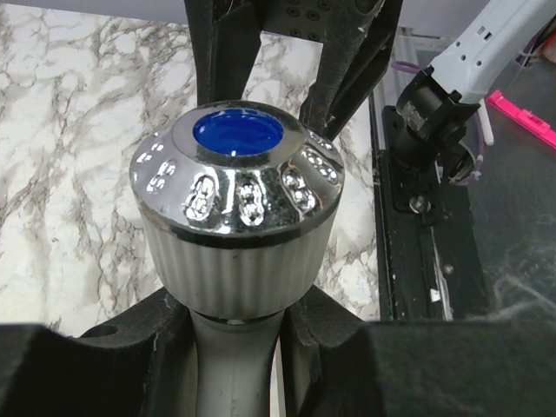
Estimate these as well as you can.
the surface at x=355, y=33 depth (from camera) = 0.134 meters
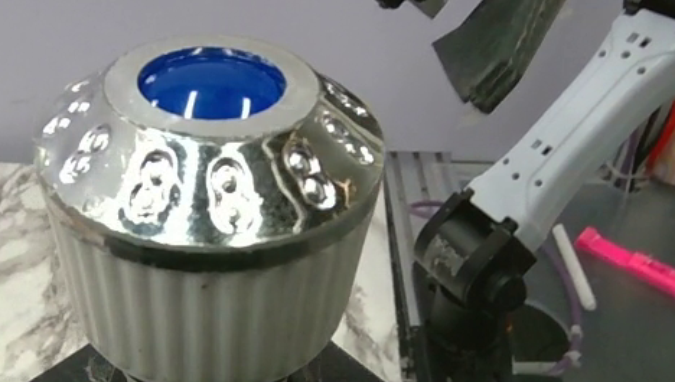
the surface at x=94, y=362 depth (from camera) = 0.092 meters
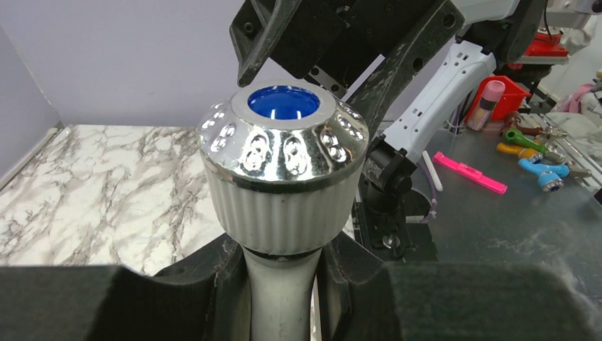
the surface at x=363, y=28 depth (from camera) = 0.202 meters
